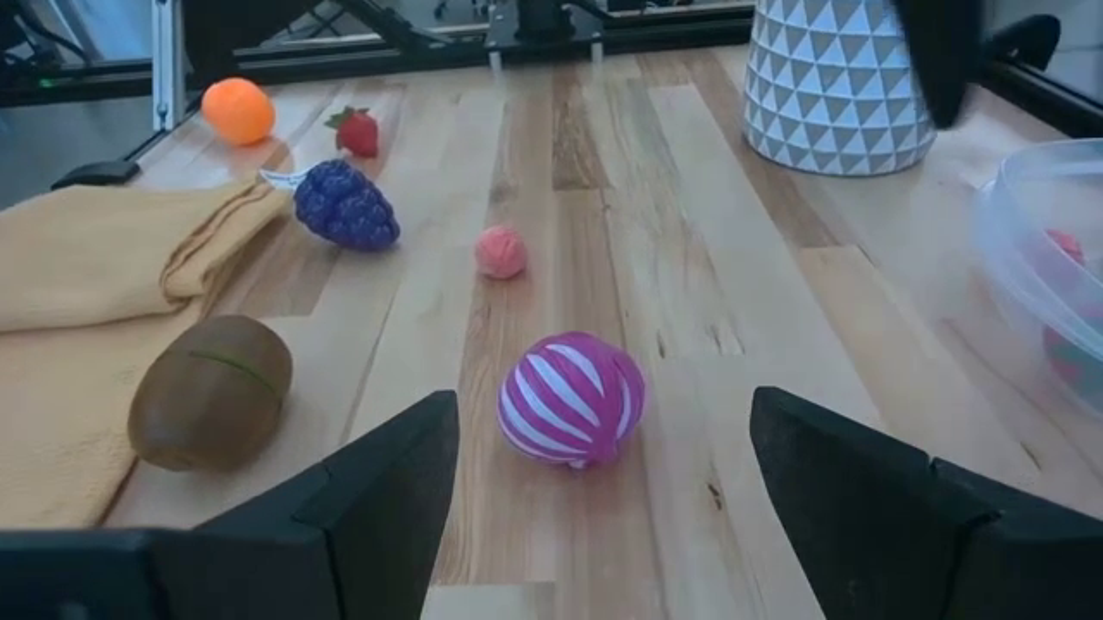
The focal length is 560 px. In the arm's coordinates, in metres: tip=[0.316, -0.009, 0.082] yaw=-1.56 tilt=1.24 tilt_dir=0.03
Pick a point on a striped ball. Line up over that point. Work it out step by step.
Striped ball: pixel (573, 400)
Where the gripper would land: below the picture
Offset right in the picture ≈ -0.006 m
Offset up in the picture ≈ 0.055 m
Picture right, in the arm's axes = (cos(yaw), sin(yaw)) = (cos(-1.56), sin(-1.56)) = (0.011, -1.000)
Picture up, in the arm's axes = (-sin(yaw), cos(yaw)) = (1.000, 0.011)
Move = offset right × picture right + offset up × picture up = -0.006 × (0.011, -1.000) + 0.055 × (1.000, 0.011) = (0.055, 0.007) m
Goal = tip + move = (0.316, -0.009) + (0.055, 0.007) = (0.371, -0.002) m
Length of the move = √(0.055² + 0.007²) = 0.055 m
Lined up already (within 0.02 m)? 0.055 ≥ 0.02, so no
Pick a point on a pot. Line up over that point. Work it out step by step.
Pot: pixel (840, 85)
Where the gripper would land: below the picture
Offset right in the picture ≈ 0.157 m
Offset up in the picture ≈ 0.269 m
Picture right, in the arm's axes = (cos(yaw), sin(yaw)) = (cos(-1.56), sin(-1.56)) = (0.011, -1.000)
Picture up, in the arm's axes = (-sin(yaw), cos(yaw)) = (1.000, 0.011)
Move = offset right × picture right + offset up × picture up = 0.157 × (0.011, -1.000) + 0.269 × (1.000, 0.011) = (0.271, -0.154) m
Goal = tip + move = (0.316, -0.009) + (0.271, -0.154) = (0.587, -0.163) m
Length of the move = √(0.271² + (-0.154)²) = 0.312 m
Lined up already (within 0.02 m)? 0.312 ≥ 0.02, so no
